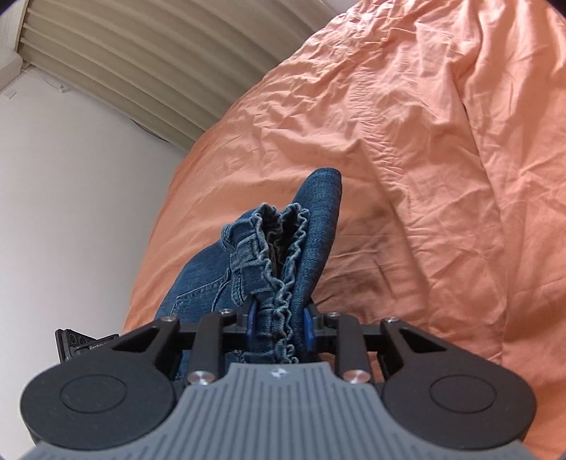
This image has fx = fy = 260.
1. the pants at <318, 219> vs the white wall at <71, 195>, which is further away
white wall
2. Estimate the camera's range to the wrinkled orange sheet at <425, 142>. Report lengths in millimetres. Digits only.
223
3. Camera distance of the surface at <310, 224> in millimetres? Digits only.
139
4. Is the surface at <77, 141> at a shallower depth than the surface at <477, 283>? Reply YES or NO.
NO
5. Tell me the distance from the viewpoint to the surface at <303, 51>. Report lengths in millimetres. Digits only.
645
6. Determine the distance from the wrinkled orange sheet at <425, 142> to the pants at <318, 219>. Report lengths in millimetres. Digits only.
175
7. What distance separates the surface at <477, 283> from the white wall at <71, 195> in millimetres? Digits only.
1643
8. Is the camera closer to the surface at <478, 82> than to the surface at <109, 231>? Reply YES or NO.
YES
